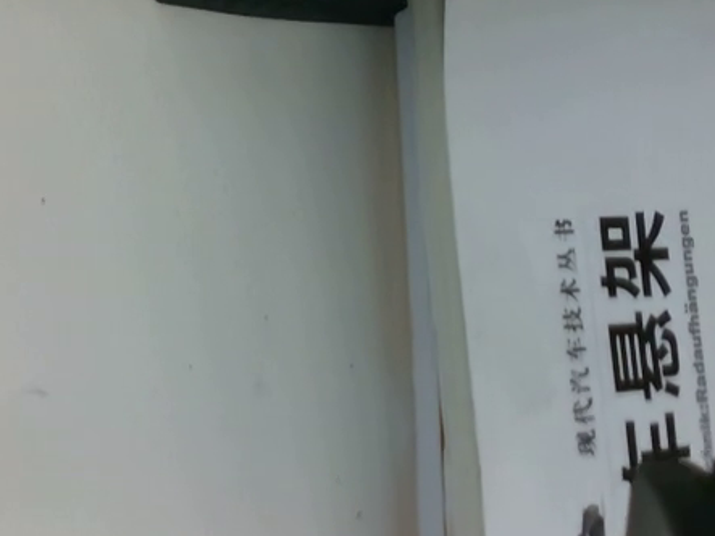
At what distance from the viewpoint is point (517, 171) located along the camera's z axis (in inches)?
10.80

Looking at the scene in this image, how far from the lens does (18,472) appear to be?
26.8 centimetres

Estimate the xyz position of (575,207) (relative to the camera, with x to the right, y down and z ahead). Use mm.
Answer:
(61, -17, 278)

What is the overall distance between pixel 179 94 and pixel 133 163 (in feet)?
0.09

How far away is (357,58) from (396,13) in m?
0.02

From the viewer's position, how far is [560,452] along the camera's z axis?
0.26 m

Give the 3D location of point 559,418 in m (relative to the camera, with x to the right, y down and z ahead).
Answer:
(0.054, 0.040, 0.263)

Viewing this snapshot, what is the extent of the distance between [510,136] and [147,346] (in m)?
0.12

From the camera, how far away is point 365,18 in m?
0.32

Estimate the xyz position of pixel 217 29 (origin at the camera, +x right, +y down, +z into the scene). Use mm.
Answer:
(-45, -76, 313)

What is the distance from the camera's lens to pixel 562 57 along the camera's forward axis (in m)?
0.29

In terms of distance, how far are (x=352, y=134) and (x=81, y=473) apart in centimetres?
13.9

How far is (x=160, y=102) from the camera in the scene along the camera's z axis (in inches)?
11.86

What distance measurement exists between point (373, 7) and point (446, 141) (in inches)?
2.67

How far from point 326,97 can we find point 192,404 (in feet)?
0.36

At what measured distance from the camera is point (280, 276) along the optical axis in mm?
309

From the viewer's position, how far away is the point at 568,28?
28.8 cm

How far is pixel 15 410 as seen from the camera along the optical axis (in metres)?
0.27
